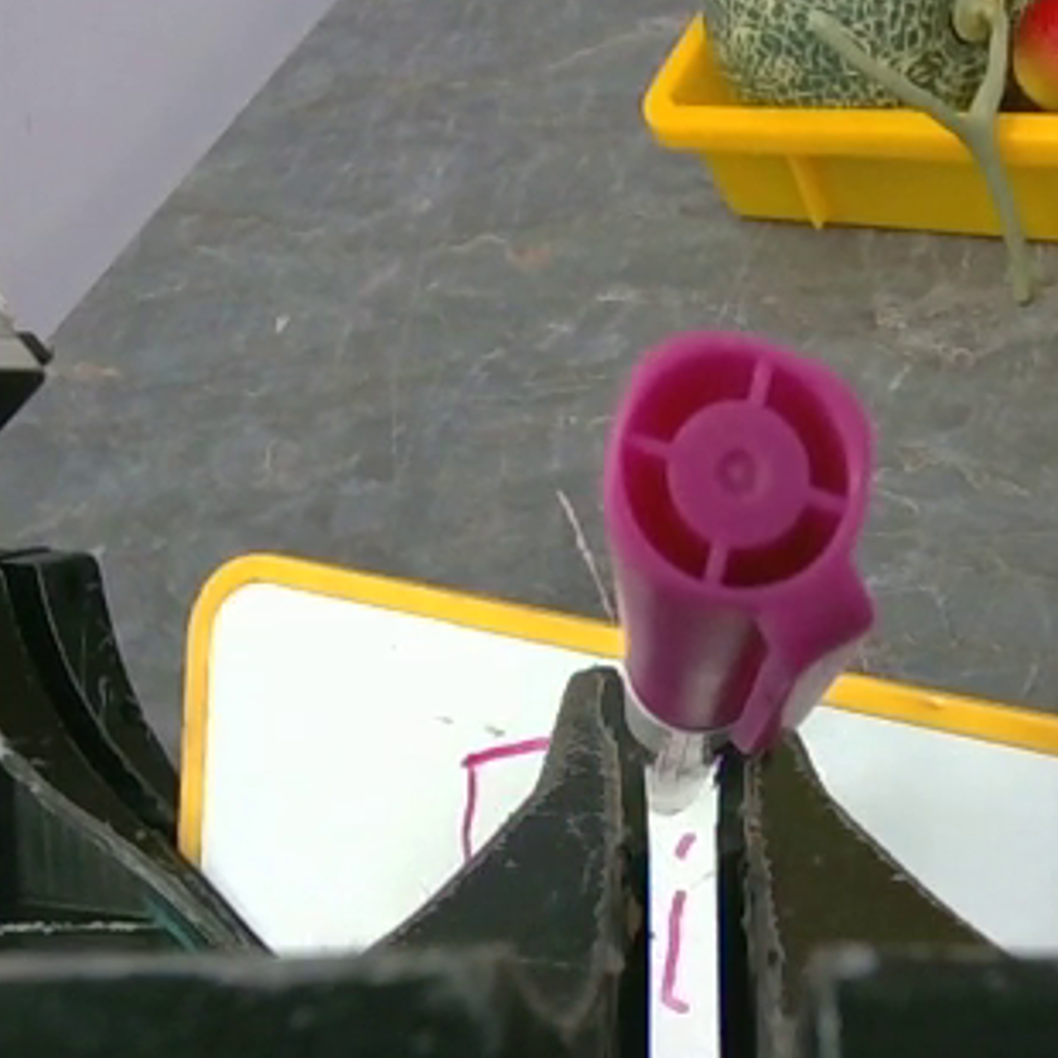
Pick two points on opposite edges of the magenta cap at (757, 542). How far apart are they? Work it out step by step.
Actual span: about 1.2 cm
Edge pixels: (609, 542), (854, 542)
Span in the image = 854 - 609 = 245 px
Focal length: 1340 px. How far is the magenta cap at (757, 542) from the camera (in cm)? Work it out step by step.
Depth = focal length * actual span / span in the image = 1340 * 1.2 / 245 = 6.6 cm
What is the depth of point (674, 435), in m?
0.062
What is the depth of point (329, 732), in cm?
27.4
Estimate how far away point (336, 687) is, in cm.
27.3
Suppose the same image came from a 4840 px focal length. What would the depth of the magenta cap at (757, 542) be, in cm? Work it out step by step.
Depth = focal length * actual span / span in the image = 4840 * 1.2 / 245 = 23.7 cm
